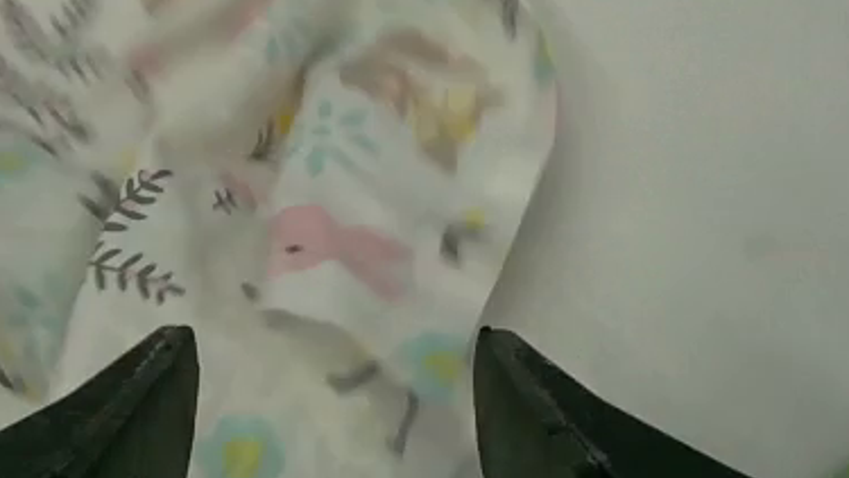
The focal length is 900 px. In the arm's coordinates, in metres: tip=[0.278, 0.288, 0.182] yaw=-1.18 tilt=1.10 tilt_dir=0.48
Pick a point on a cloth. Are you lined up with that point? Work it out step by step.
Cloth: at (125, 44)
Going straight down, the gripper lands at: (418, 394)
Gap right in the picture ≈ -0.115 m
Gap up in the picture ≈ 0.139 m
Picture right, in the arm's axes = (cos(yaw), sin(yaw)) = (cos(-1.18), sin(-1.18)) = (0.381, -0.925)
Picture up, in the arm's axes = (-sin(yaw), cos(yaw)) = (0.925, 0.381)
Move = gap right · picture right + gap up · picture up = -0.115 · (0.381, -0.925) + 0.139 · (0.925, 0.381) = (0.085, 0.159) m
Target = tip + move = (0.278, 0.288) + (0.085, 0.159) = (0.363, 0.447) m
Length of the move = √(0.085² + 0.159²) = 0.180 m
Lined up (within 0.02 m)? 0.180 ≥ 0.02, so no
